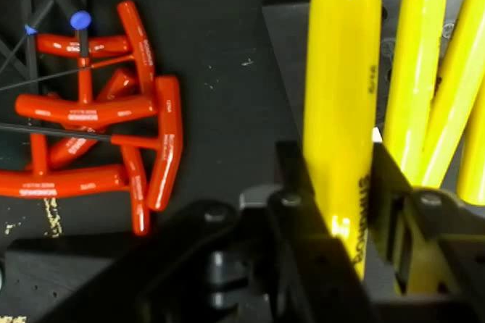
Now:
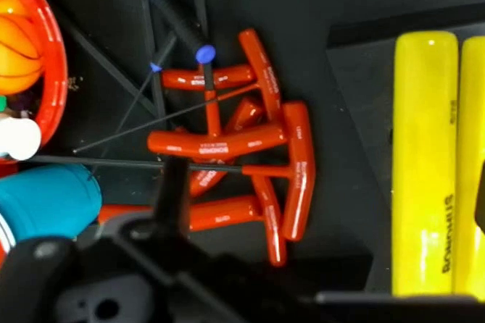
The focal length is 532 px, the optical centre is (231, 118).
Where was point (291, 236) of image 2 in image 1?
[155, 207]
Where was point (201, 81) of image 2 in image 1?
[77, 48]
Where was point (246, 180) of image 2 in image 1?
[115, 150]
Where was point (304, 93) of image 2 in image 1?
[178, 68]
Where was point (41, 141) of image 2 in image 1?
out of view
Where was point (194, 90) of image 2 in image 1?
[69, 57]
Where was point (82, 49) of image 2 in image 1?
out of view
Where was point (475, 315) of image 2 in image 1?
on the gripper
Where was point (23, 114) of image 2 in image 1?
out of view
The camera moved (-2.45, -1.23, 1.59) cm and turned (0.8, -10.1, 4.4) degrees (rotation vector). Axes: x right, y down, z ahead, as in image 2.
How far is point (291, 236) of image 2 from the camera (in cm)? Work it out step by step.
Same point in image 1: (155, 207)
Lens distortion: small
With the camera's turn undone = (155, 207) rotated by (-0.8, 10.1, -4.4) degrees = (256, 216)
Disparity in x = 256 − 291 = -35 px
Pixels from centre = 256 − 231 = 25 px
Depth = (focal length × move right − pixels from centre × move ahead) ÷ disparity = (532 × (-2.45) − 25 × 1.59) ÷ (-35) = (-1303.4 − 39.75) ÷ (-35) = -1343.15 ÷ (-35) = 38.4 cm
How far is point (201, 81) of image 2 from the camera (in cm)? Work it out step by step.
Same point in image 1: (77, 48)
Lens distortion: small
With the camera's turn undone = (77, 48) rotated by (-0.8, 10.1, -4.4) degrees = (170, 66)
Disparity in x = 170 − 201 = -31 px
Pixels from centre = 170 − 231 = -61 px
Depth = (focal length × move right − pixels from centre × move ahead) ÷ disparity = (532 × (-2.45) − (-61) × 1.59) ÷ (-31) = (-1303.4 − (-96.99)) ÷ (-31) = -1206.41 ÷ (-31) = 38.9 cm
